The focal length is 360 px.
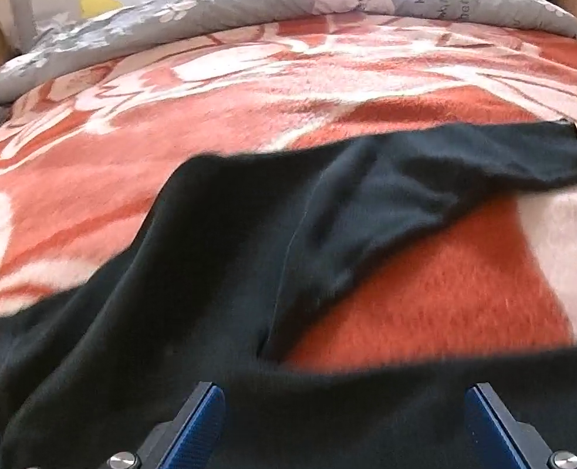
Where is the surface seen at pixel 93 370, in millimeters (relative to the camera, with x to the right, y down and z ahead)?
(-137, 85, 210)

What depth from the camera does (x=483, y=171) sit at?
11.23 inches

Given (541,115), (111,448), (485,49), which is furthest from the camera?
(485,49)

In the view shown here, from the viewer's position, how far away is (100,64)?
0.79 meters

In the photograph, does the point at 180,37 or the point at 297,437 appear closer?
the point at 297,437

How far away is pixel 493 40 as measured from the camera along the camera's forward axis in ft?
2.23

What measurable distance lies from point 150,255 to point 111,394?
0.10 meters

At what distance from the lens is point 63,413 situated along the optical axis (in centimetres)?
19.5

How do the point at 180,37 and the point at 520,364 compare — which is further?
the point at 180,37

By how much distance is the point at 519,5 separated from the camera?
0.75 m

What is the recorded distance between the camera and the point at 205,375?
0.21m

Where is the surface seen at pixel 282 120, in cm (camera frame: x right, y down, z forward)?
(-1.1, -14.5, 44.5)

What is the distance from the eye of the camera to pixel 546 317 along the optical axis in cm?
20.4

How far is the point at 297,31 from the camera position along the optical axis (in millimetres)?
767

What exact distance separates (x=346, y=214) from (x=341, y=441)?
17.7 centimetres

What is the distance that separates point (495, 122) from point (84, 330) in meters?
0.50

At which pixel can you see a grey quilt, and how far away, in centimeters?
[351, 6], 78.5 centimeters

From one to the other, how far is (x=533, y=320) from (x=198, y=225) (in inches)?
9.97
